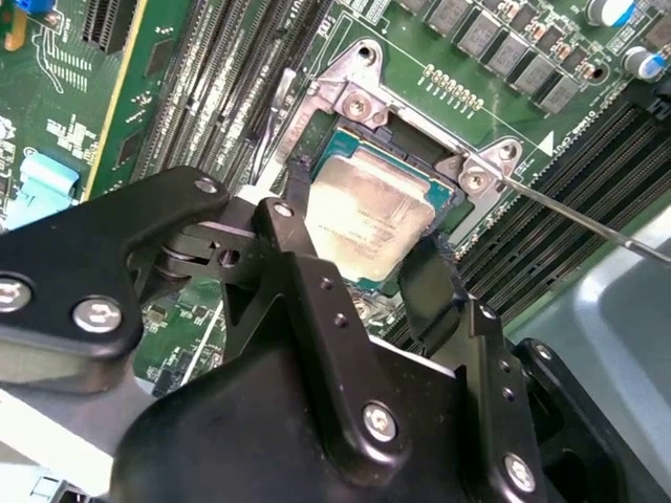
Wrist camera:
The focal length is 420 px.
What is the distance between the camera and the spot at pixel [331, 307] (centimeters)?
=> 7.9 cm
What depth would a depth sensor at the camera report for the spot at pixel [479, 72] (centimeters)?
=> 12.3 cm
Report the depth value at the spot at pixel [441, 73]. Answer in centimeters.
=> 12.3 cm
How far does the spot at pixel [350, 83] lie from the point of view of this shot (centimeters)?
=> 12.2 cm
